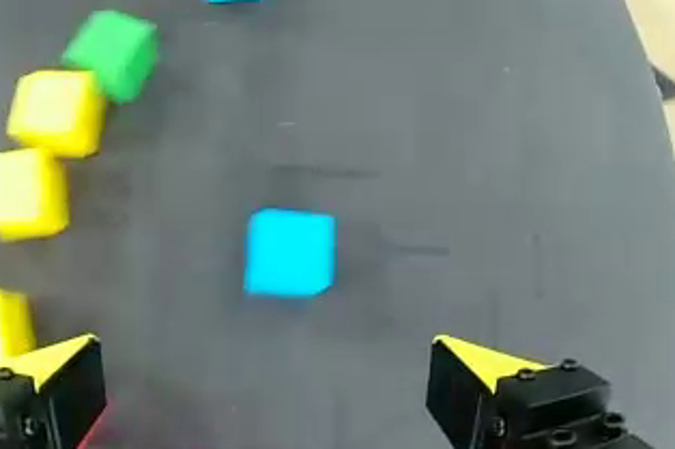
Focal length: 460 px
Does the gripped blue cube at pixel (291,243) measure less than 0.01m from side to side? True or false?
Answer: false
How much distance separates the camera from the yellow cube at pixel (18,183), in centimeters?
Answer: 16.7cm
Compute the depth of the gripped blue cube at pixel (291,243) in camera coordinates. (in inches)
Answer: 7.0in
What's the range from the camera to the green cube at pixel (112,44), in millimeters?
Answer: 195mm
